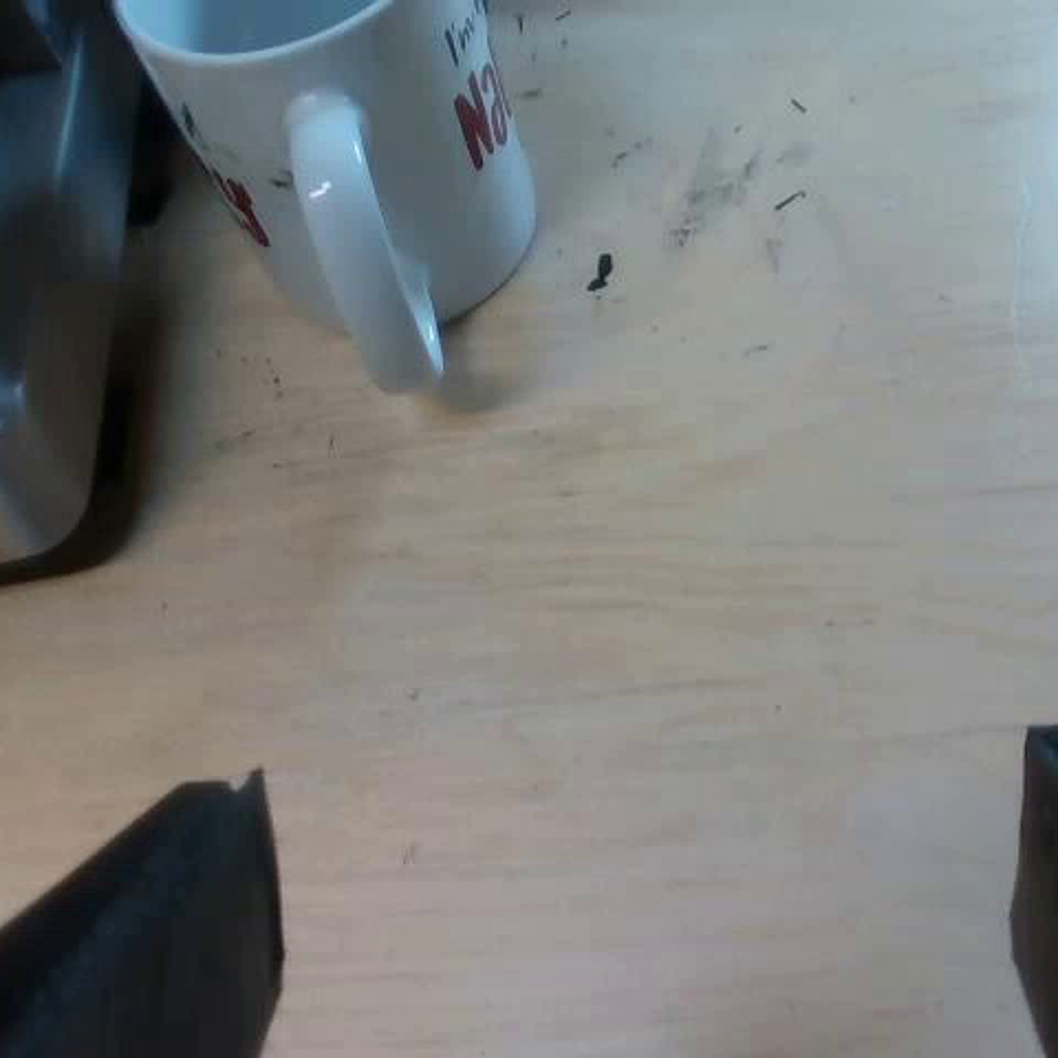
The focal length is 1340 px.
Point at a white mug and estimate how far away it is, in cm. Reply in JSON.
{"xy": [349, 126], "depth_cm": 29.8}
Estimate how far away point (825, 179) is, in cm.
37.7
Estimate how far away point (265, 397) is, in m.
0.372
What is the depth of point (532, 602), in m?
0.324
